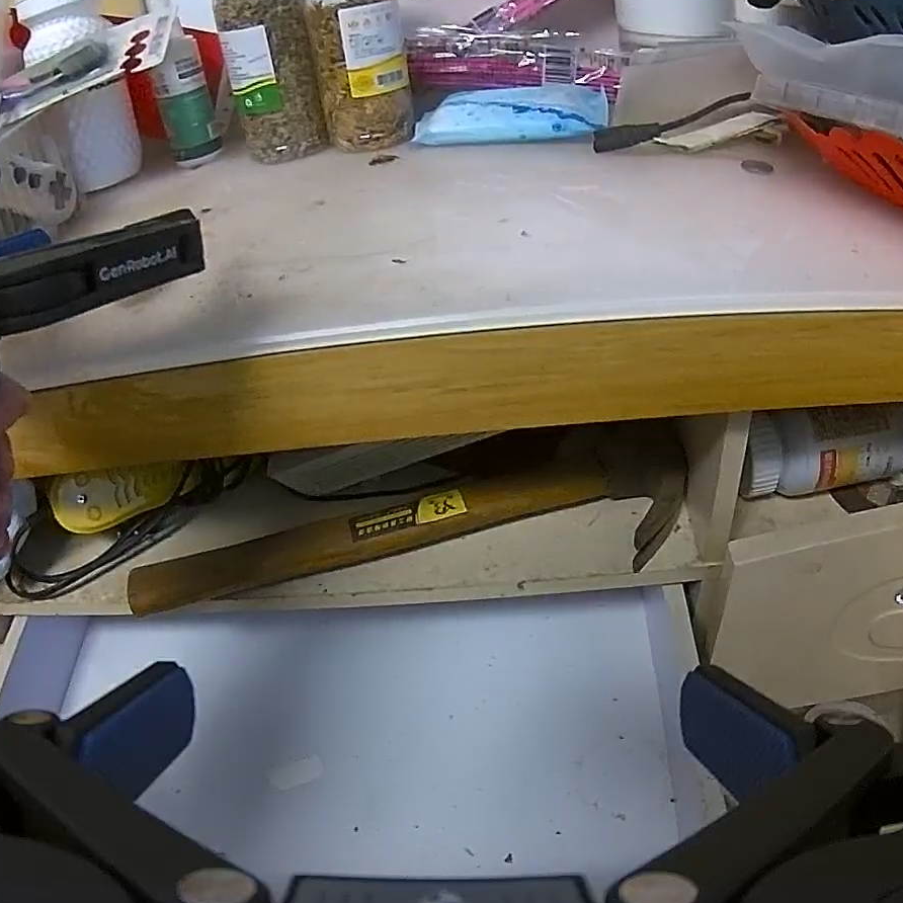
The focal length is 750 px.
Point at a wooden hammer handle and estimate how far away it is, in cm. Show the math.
Location: (403, 525)
Opposite edges: (128, 596), (598, 471)
Apparent size = √((598 − 128)² + (596 − 471)²) = 486 px
Real size ≈ 27.6 cm
Distance from the camera = focal length × real size ÷ apparent size = 750 × 27.6 ÷ 486 = 42.6 cm
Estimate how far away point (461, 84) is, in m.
0.458
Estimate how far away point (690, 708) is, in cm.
12.4
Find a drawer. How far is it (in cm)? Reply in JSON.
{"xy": [510, 736], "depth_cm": 42.4}
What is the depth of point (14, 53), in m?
0.449
